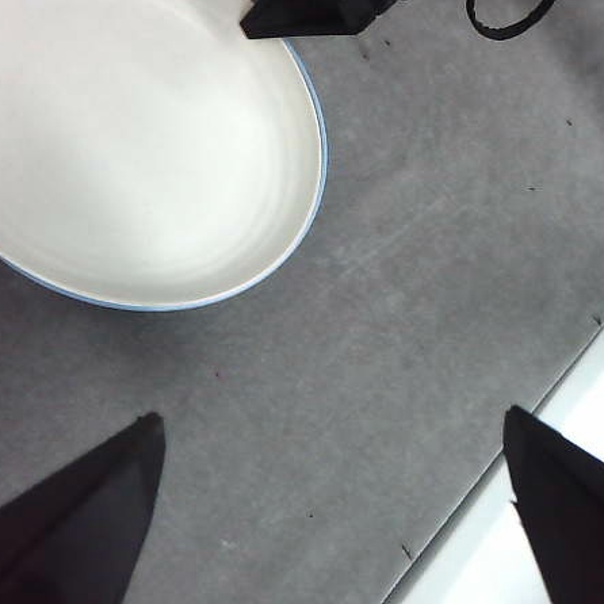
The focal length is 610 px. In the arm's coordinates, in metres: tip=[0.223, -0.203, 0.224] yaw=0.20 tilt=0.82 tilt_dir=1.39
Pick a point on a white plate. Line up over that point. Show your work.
White plate: at (129, 149)
Going straight down, the gripper lands at: (186, 490)
Error right in the picture ≈ -0.047 m
Error up in the picture ≈ 0.167 m
Picture right, in the arm's axes = (cos(yaw), sin(yaw)) = (cos(0.20), sin(0.20)) = (0.980, 0.199)
Picture up, in the arm's axes = (-sin(yaw), cos(yaw)) = (-0.199, 0.980)
Move = error right · picture right + error up · picture up = -0.047 · (0.980, 0.199) + 0.167 · (-0.199, 0.980) = (-0.079, 0.154) m
Target = tip + move = (0.223, -0.203) + (-0.079, 0.154) = (0.144, -0.049) m
Distance to move = √((-0.079)² + 0.154²) = 0.173 m
Lined up already (within 0.02 m)? 0.173 ≥ 0.02, so no
